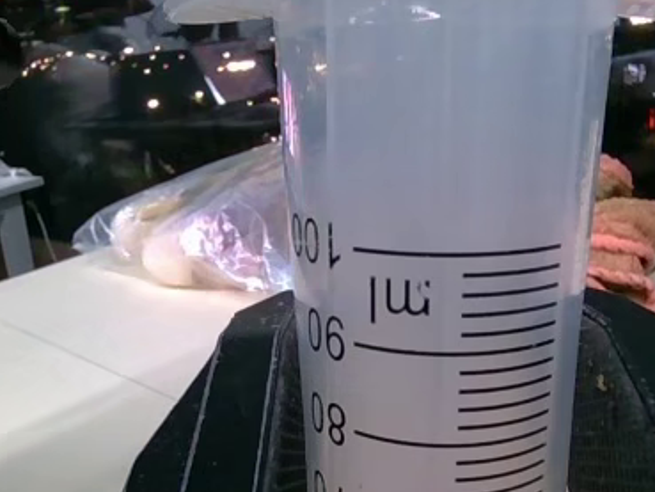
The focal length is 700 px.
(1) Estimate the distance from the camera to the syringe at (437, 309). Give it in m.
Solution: about 0.070 metres
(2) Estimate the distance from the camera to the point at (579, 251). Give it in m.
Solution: about 0.075 metres
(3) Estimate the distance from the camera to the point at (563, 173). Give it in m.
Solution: about 0.071 metres
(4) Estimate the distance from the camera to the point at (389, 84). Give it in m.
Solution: about 0.068 metres
